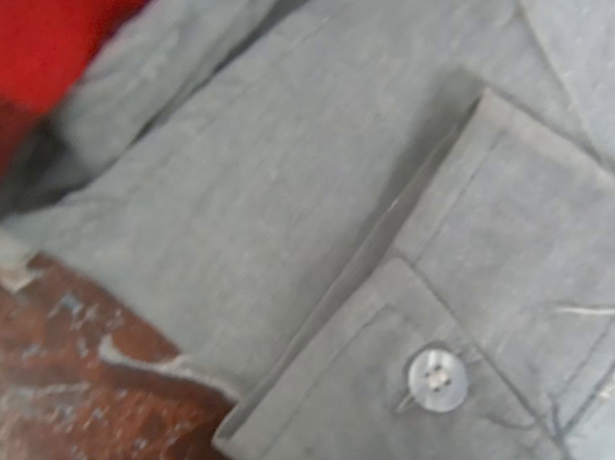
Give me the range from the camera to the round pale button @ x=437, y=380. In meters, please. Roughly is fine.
It's 0.10 meters away.

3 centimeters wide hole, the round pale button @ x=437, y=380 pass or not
yes

